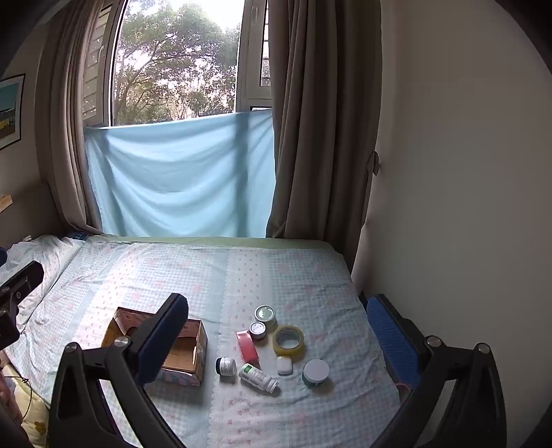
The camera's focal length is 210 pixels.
If I'm looking through this camera, how far away is the spot at pixel x=374, y=111? Answer in inches. Just the number.
Answer: 29.4
With the spot at pixel x=255, y=258 as zero, what's the depth of the spot at pixel x=358, y=253? Answer in inches. Just the number.
Answer: 6.0
Quick one: the spot at pixel x=396, y=185 or the spot at pixel x=240, y=151, which is farther out from the camera?
Answer: spot at pixel x=240, y=151
How far off is the spot at pixel x=385, y=221 from whoever took this picture? Answer in inches. Just the number.
Answer: 33.1
I want to know how far the spot at pixel x=99, y=290 is from the camera. Answer in inches. Just the number.
Answer: 26.6
Measure the spot at pixel x=358, y=253 to the spot at pixel x=99, y=290, straight line. Answer in inches. Just the number.
Answer: 51.8
